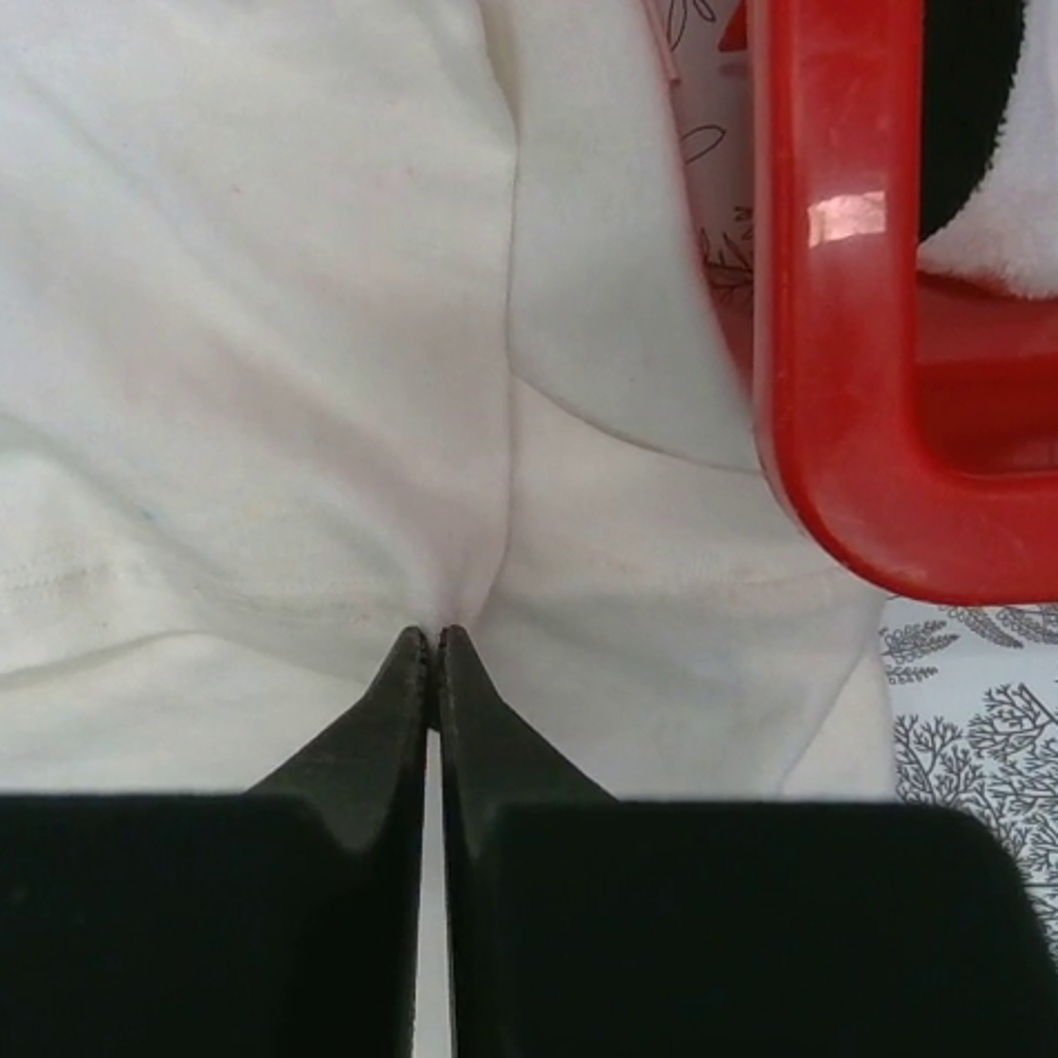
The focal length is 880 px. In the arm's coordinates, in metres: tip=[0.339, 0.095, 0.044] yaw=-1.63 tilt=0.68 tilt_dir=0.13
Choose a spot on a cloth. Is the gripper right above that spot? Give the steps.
Cloth: at (1056, 223)
Going straight down, the gripper lands at: (452, 611)
Error right in the picture ≈ 0.094 m
Error up in the picture ≈ 0.069 m
Picture right, in the arm's axes = (cos(yaw), sin(yaw)) = (cos(-1.63), sin(-1.63)) = (-0.059, -0.998)
Picture up, in the arm's axes = (-sin(yaw), cos(yaw)) = (0.998, -0.059)
Move = error right × picture right + error up × picture up = 0.094 × (-0.059, -0.998) + 0.069 × (0.998, -0.059) = (0.063, -0.098) m
Target = tip + move = (0.339, 0.095) + (0.063, -0.098) = (0.402, -0.003) m
Distance to move = √(0.063² + (-0.098)²) = 0.117 m
Lined up (within 0.02 m)? 0.117 ≥ 0.02, so no
